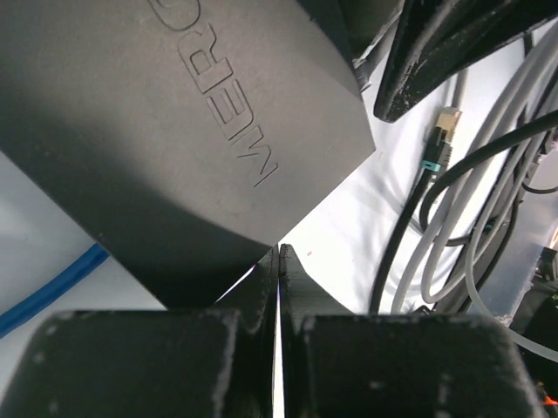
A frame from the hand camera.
The range from the camera to the switch @ (174, 122) is 9 centimetres.
The teal boot @ (436, 147) lies ahead of the gripper tips, along the gripper axis, by 10 centimetres.
Horizontally, the teal boot @ (436, 147) is offset from the gripper to the right.
Laterally, the switch @ (174, 122) lies away from the gripper tips by 3 centimetres to the left.
